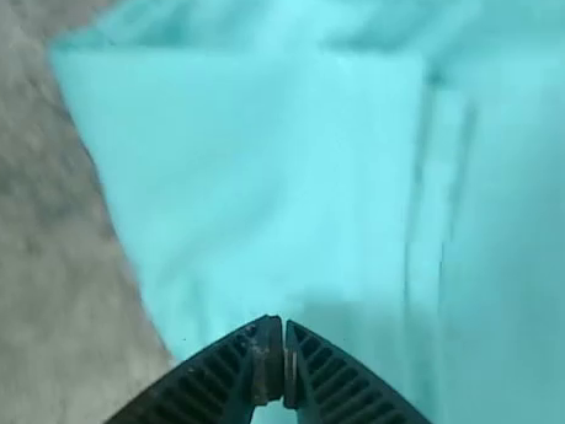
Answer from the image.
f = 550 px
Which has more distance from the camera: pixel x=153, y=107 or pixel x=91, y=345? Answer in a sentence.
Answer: Seen from the camera, of pixel x=91, y=345 and pixel x=153, y=107 the further one is pixel x=91, y=345.
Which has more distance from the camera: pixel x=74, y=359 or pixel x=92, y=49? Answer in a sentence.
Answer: Seen from the camera, of pixel x=92, y=49 and pixel x=74, y=359 the further one is pixel x=74, y=359.
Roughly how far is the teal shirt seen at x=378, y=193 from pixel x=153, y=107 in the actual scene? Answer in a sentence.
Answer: In the real scene, the teal shirt seen at x=378, y=193 and pixel x=153, y=107 are separated by 5.9 centimeters, point to point.
